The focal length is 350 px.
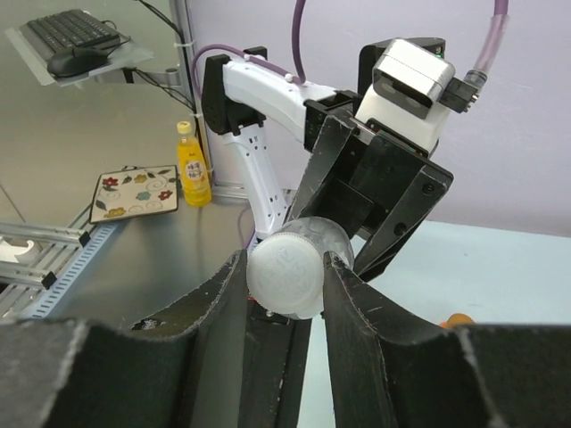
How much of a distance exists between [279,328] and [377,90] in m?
0.50

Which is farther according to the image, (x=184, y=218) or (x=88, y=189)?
(x=88, y=189)

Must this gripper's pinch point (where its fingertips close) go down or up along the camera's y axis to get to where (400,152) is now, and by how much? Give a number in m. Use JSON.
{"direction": "up", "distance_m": 0.061}

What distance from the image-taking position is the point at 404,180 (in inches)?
9.76

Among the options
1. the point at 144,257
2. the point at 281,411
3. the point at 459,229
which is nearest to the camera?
the point at 281,411

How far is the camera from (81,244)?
0.80 m

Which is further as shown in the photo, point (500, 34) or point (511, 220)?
point (511, 220)

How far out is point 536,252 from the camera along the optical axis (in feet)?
2.60

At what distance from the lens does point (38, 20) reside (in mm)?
828

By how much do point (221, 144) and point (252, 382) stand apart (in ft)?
1.89

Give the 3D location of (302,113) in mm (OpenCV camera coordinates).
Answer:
(15, -117, 397)

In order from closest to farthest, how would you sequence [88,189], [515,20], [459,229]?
[515,20], [459,229], [88,189]

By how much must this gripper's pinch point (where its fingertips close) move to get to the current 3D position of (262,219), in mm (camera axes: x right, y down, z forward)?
(-46, -11, 466)

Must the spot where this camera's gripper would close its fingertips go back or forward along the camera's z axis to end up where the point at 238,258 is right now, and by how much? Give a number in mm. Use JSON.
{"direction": "back", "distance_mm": 23}

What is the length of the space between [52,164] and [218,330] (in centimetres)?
141.3

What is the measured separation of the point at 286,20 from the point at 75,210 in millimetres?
774

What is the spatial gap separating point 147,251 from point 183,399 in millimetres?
789

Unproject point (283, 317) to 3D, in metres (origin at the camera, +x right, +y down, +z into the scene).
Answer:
(-0.012, 0.190, 0.652)

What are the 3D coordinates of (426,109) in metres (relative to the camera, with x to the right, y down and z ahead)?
(0.088, -0.068, 0.222)

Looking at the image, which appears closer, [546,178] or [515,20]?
[515,20]

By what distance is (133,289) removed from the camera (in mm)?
711

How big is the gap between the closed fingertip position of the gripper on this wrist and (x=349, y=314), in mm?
71

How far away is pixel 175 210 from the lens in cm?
87.7

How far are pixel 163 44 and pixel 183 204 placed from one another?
382 mm

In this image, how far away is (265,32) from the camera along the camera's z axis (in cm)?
70.3

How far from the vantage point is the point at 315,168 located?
259 mm

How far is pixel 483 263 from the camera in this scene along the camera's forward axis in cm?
76.7
